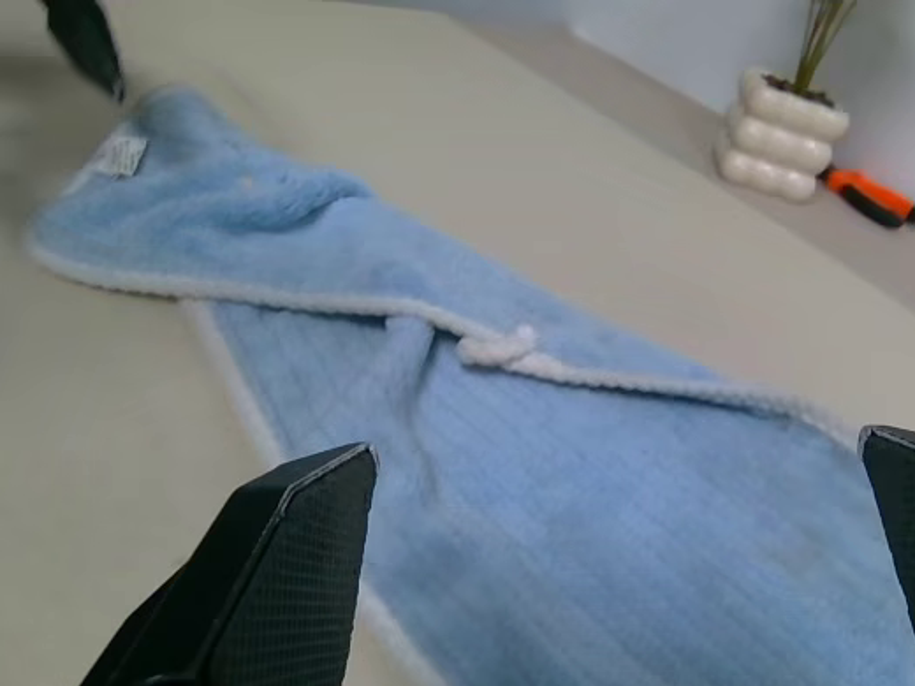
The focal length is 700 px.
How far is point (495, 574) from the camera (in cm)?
21.3
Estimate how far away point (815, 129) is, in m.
0.574
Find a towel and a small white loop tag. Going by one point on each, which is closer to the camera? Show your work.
Towel: pixel (629, 570), depth ≈ 22.7 cm
Small white loop tag: pixel (122, 153), depth ≈ 32.9 cm
Compare the depths: 22.7 < 32.9
Answer: towel
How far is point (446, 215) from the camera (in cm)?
39.4
